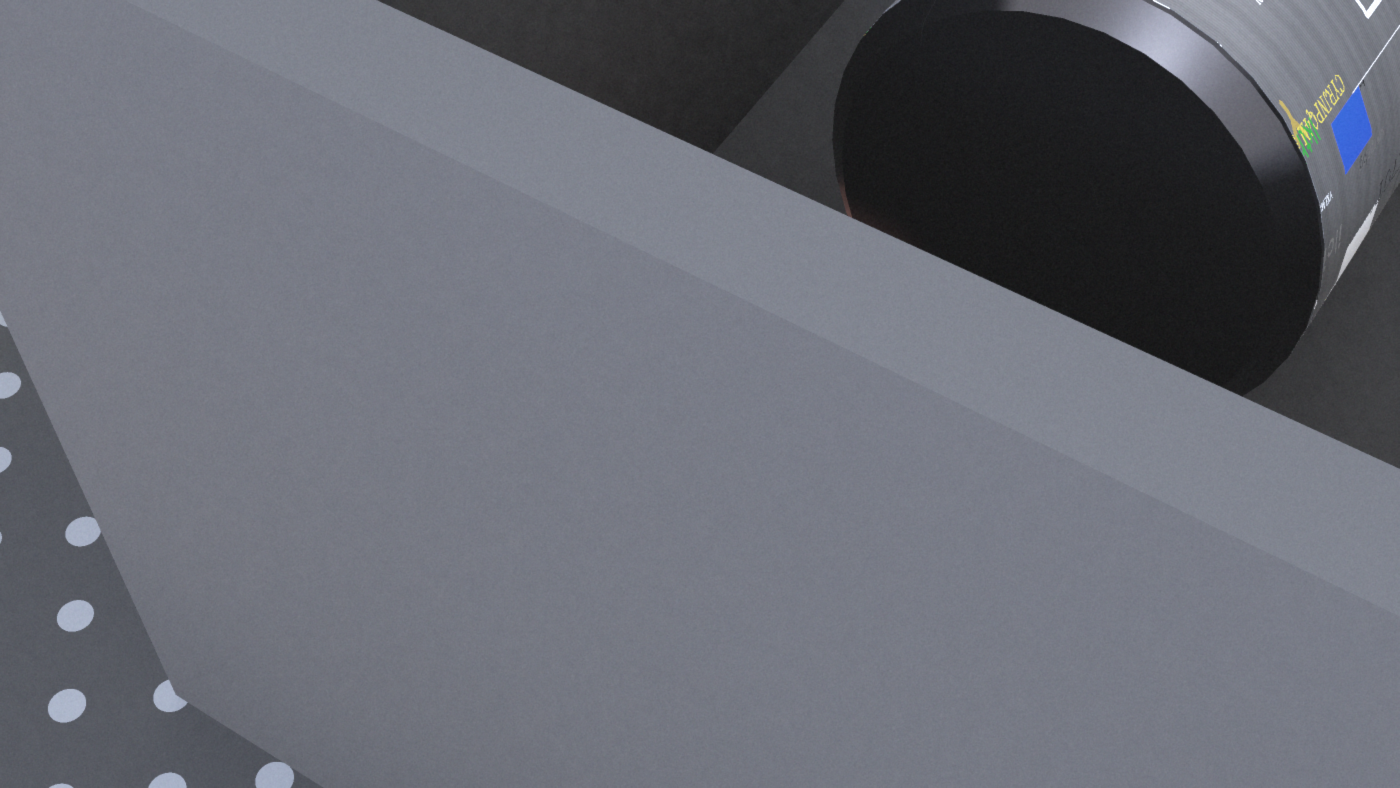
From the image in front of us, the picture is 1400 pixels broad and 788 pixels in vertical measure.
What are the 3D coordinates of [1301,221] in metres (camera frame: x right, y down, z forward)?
(0.077, -0.022, 0.240)

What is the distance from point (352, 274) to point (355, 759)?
0.417 feet

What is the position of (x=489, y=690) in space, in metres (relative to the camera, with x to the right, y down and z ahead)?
(-0.026, 0.036, 0.229)

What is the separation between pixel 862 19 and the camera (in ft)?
1.330

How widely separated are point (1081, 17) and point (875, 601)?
0.105m

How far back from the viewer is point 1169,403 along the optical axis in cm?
13.6

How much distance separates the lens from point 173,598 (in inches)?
10.78

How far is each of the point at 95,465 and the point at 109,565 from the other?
0.080 metres

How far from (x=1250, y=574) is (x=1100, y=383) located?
17 millimetres

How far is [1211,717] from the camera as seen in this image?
0.482 ft

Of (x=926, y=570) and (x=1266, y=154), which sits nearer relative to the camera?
(x=926, y=570)

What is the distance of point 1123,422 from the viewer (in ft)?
0.444

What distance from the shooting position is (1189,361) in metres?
0.262

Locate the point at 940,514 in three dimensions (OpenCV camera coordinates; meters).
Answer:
(0.019, 0.009, 0.148)

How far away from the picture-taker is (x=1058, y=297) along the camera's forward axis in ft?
0.879

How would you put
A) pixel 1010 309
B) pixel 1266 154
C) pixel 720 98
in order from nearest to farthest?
pixel 1010 309, pixel 1266 154, pixel 720 98

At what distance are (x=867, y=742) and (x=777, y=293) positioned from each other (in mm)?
59

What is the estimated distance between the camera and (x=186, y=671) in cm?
29.7

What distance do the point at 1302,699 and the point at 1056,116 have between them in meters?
0.125

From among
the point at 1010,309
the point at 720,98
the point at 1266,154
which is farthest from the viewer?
the point at 720,98

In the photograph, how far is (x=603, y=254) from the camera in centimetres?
14.8

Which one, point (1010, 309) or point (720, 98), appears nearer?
point (1010, 309)

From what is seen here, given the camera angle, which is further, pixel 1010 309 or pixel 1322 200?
pixel 1322 200
